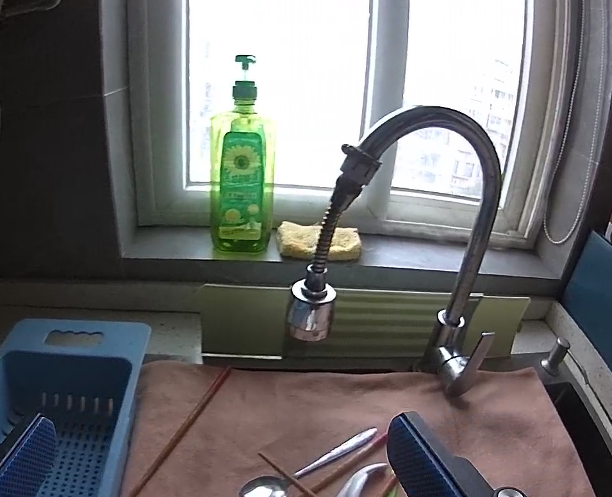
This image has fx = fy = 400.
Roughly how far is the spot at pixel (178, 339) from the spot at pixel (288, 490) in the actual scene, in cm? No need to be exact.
28 centimetres or so.
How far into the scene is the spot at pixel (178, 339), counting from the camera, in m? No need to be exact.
0.52 metres.
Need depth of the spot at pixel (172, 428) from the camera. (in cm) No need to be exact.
About 36 centimetres.
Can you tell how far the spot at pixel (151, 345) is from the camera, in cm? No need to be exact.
50 centimetres or so.
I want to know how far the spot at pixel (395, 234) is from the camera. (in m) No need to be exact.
It's roughly 0.71 metres from the lens.
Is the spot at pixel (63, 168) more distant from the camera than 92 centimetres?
No.
